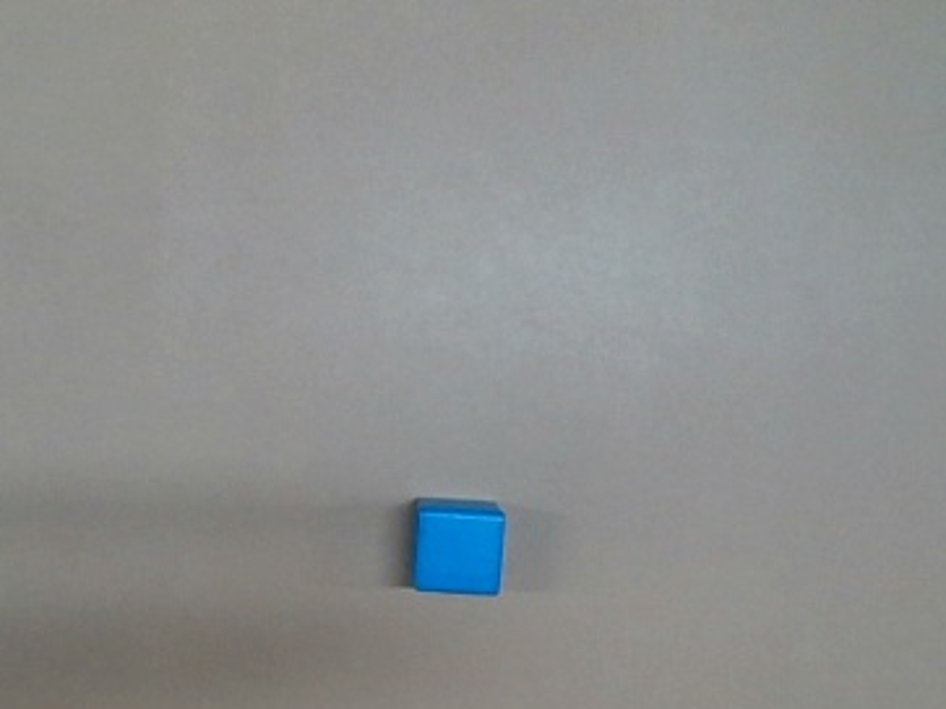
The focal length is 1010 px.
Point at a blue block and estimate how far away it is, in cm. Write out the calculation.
Position in the image: (457, 533)
Edges: (456, 593), (461, 502)
Span in pixels = √((461 - 456)² + (593 - 502)²) = 91 px
Real span ≈ 5.3 cm
Distance from the camera = focal length · real span / span in pixels = 1010 · 5.3 / 91 = 58.8 cm
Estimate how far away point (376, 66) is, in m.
0.589
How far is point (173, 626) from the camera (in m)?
0.627
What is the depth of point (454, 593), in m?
0.583
